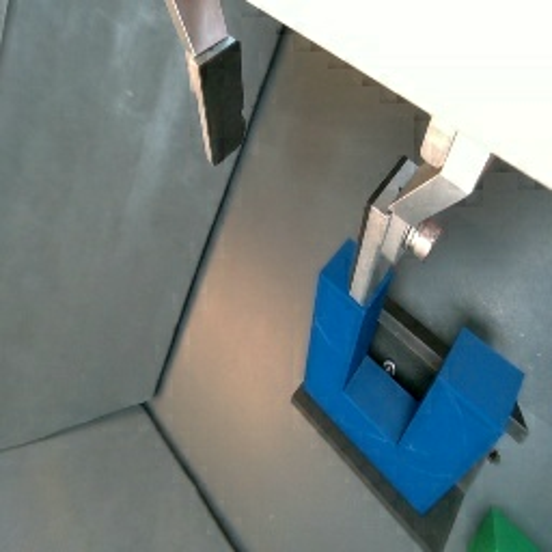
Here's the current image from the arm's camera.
### Pixel x=330, y=57 further away than pixel x=402, y=205?
yes

### For this image, determine the depth of pixel x=44, y=518. [meters] Round it.
The depth is 0.34 m.

### Let me check the distance from pixel x=361, y=462 to pixel x=494, y=425. [meters] Round it.
It comes to 0.11 m.

